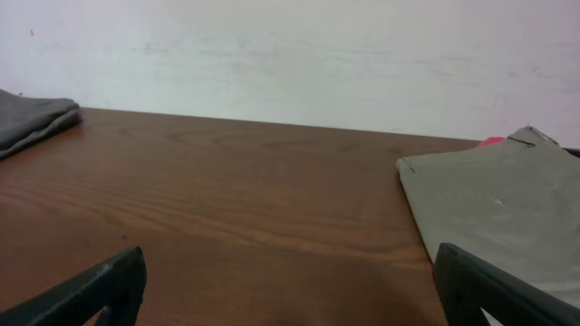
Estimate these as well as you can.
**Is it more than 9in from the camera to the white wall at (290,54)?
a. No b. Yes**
b. Yes

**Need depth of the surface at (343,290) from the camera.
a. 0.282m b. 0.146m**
a. 0.282m

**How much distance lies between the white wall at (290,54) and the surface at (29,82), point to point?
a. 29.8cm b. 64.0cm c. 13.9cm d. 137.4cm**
b. 64.0cm

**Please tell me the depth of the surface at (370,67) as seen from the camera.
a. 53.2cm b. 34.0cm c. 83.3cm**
a. 53.2cm

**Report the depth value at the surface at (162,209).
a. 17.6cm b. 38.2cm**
b. 38.2cm

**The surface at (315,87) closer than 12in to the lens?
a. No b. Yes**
a. No

